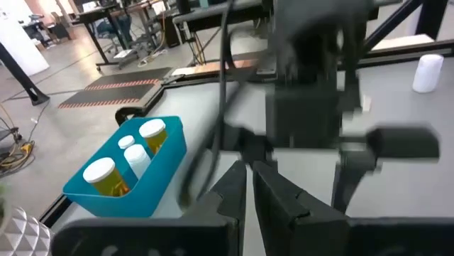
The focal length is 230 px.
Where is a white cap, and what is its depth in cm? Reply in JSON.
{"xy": [101, 167], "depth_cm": 34.4}
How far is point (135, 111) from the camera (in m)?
0.58
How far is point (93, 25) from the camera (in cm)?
387.4
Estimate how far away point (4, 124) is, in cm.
287.3
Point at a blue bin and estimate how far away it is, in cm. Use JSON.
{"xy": [136, 205], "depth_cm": 30.8}
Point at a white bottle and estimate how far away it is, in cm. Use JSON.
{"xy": [136, 156], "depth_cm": 37.0}
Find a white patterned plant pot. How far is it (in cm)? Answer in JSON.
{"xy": [25, 235], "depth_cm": 22.2}
